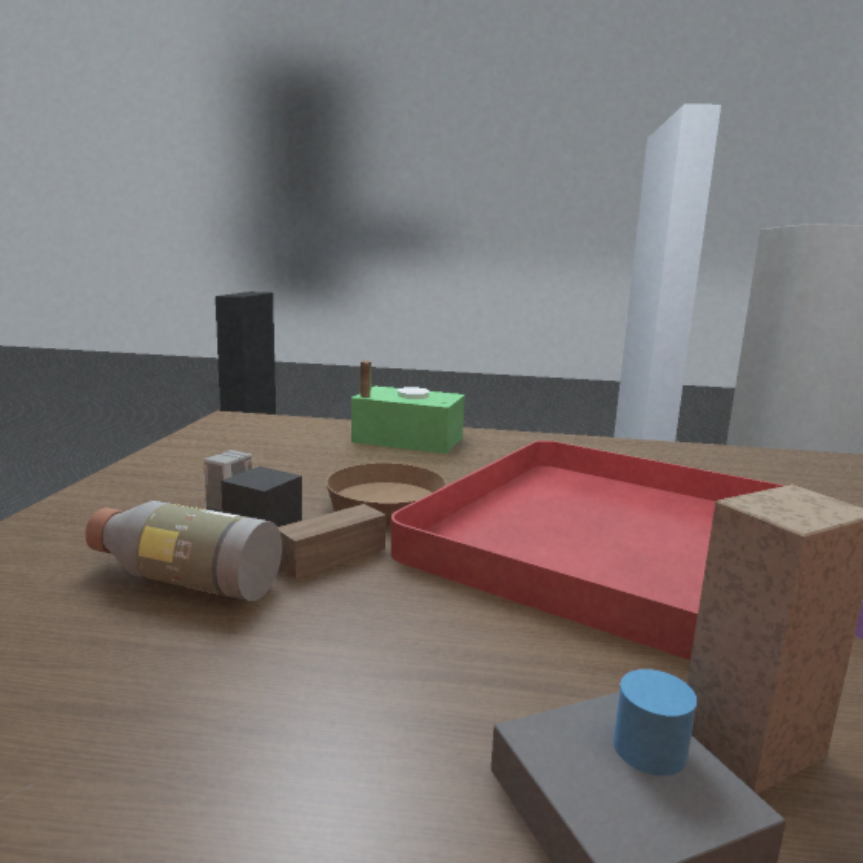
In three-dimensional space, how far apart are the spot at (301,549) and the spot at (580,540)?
0.222 metres
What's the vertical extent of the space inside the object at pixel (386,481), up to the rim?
0.018 metres
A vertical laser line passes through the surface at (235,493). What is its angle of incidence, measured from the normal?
89 degrees
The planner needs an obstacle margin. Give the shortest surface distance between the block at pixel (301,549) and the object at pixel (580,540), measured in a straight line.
0.006 metres
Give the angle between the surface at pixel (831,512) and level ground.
0 degrees
